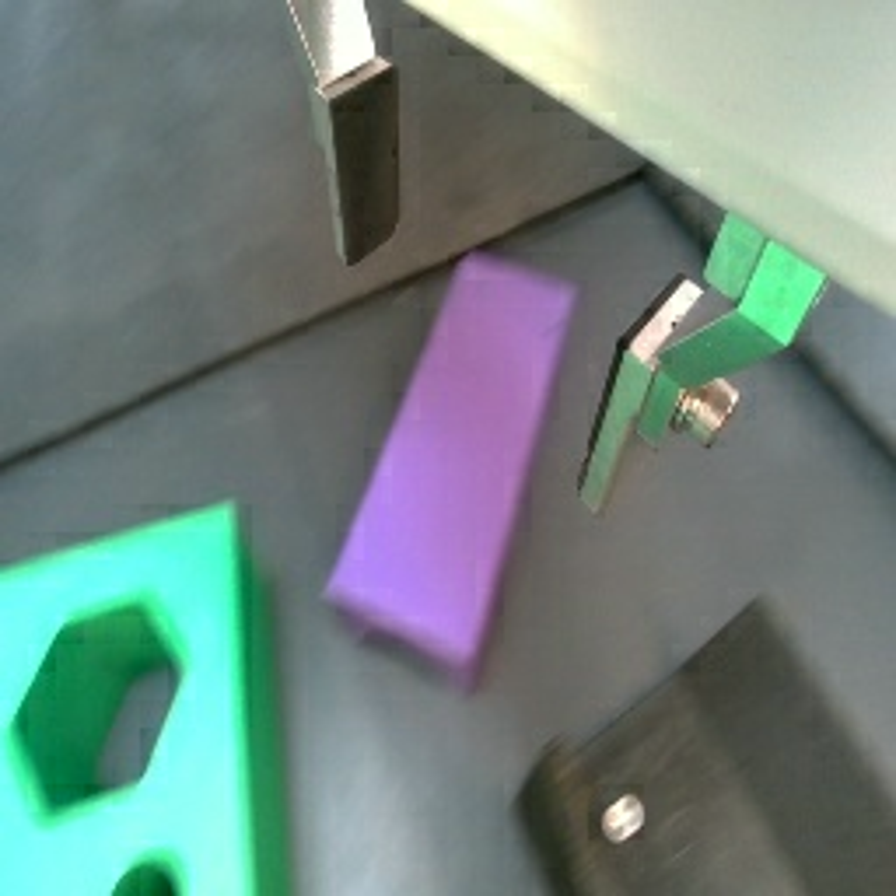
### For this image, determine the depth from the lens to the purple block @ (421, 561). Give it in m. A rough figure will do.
0.21 meters

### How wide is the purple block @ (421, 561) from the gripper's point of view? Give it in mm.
57 millimeters

